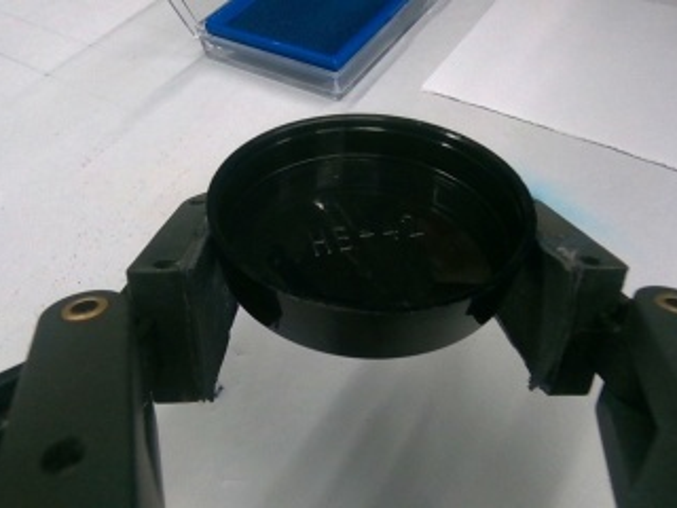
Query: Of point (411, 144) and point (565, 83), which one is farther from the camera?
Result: point (565, 83)
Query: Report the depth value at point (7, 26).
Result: 28.8 centimeters
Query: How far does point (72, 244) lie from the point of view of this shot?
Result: 17.6 centimeters
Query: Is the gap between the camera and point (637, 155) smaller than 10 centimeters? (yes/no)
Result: no
